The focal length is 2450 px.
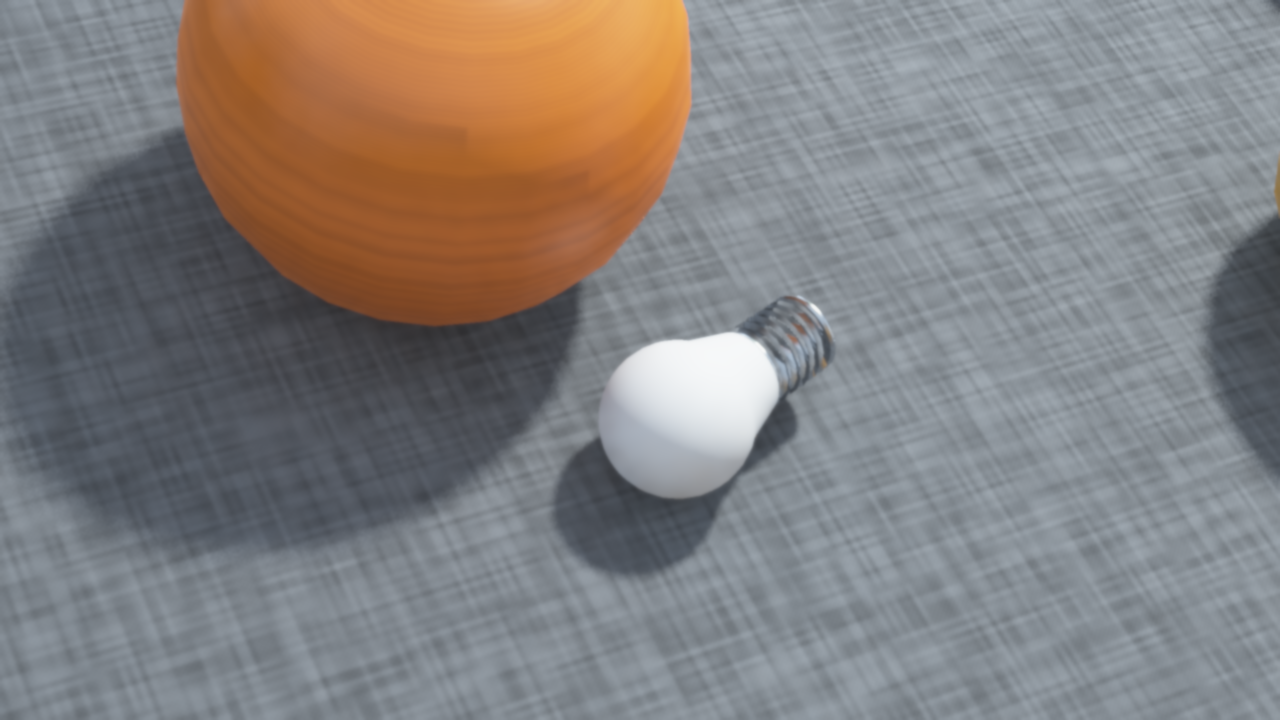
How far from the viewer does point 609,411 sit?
14.62 inches

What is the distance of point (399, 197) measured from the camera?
1.139 feet

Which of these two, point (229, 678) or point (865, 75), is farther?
point (865, 75)

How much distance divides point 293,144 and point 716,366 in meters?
0.07

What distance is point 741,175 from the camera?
1.405ft

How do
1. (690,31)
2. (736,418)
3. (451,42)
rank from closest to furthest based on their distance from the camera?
(451,42) → (736,418) → (690,31)

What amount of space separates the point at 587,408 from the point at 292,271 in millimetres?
54

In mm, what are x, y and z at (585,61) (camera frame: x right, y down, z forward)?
(-8, -43, 349)

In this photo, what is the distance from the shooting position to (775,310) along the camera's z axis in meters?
0.39

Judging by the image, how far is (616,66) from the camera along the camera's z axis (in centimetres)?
35.3

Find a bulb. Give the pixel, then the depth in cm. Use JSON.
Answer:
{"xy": [708, 398], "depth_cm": 36.7}

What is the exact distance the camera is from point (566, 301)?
0.40 m

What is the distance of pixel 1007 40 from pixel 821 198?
0.06 m

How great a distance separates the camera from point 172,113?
0.41 meters

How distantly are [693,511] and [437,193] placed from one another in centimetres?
7.0

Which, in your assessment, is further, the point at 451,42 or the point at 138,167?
the point at 138,167

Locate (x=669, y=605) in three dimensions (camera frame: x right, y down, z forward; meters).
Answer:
(0.004, 0.037, 0.371)

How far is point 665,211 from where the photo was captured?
1.378 ft
